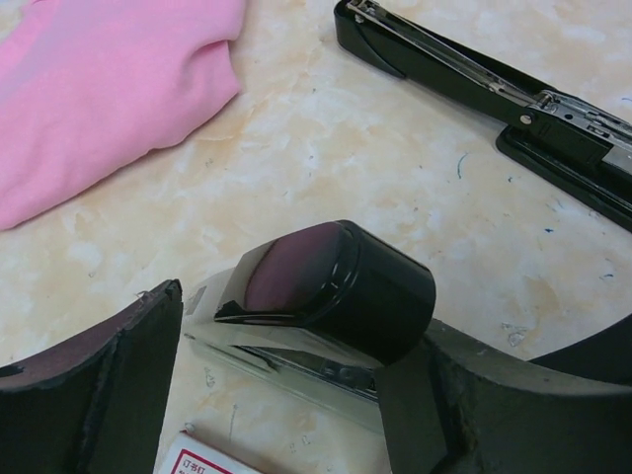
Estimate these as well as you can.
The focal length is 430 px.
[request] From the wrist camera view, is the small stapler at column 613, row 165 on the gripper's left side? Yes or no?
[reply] no
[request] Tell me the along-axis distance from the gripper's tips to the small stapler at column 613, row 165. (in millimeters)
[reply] 85 millimeters
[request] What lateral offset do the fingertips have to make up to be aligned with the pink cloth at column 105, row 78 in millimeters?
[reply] left: 104 millimeters
